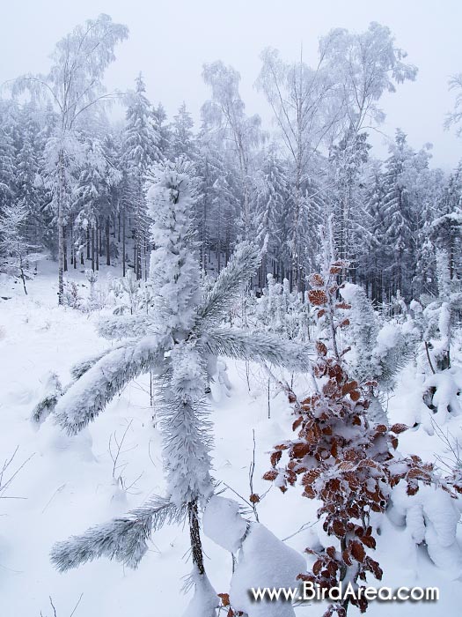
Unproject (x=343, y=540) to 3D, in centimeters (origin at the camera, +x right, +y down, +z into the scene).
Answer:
(55, 114, 164)

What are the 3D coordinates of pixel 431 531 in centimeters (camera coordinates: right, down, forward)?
(136, 151, 227)

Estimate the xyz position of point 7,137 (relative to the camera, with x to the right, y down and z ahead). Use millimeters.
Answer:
(-16388, -12484, 24516)

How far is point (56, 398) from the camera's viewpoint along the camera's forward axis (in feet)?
11.5

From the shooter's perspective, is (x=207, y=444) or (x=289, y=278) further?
(x=289, y=278)

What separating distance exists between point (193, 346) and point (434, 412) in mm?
4337

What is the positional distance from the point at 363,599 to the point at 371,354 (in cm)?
159

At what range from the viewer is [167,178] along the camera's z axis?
1072mm

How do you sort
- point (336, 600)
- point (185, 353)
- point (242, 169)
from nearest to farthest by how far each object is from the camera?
point (185, 353), point (336, 600), point (242, 169)

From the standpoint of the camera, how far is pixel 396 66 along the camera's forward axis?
41.1 ft

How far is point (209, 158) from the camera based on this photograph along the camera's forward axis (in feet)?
84.0

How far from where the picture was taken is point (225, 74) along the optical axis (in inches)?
534

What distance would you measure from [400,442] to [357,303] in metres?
1.97

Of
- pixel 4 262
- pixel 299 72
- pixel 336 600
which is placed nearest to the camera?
pixel 336 600

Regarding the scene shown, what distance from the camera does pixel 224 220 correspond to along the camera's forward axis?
1044 inches

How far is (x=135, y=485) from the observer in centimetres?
312

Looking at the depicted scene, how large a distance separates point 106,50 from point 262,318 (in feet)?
40.6

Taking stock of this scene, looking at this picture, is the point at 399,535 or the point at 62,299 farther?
the point at 62,299

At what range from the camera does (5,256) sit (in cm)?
2266

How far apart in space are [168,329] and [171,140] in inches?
1104

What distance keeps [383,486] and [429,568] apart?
1.71 ft

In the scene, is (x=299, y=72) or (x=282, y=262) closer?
(x=299, y=72)

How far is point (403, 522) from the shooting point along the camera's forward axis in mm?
2508
